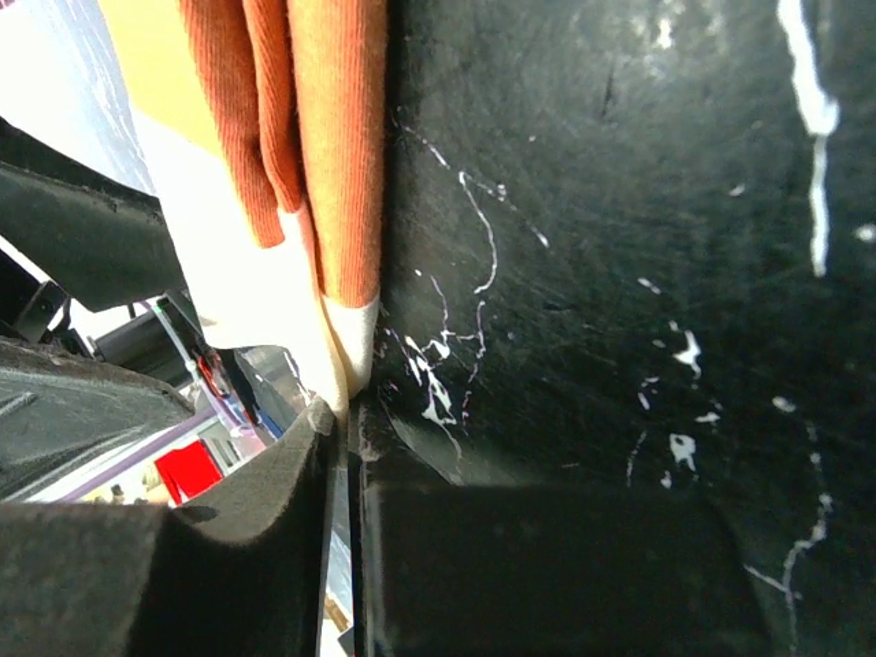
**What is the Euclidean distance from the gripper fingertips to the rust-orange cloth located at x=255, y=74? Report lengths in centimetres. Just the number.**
8.8

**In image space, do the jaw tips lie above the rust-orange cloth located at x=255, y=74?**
no

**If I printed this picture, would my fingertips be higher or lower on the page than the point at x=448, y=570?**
higher

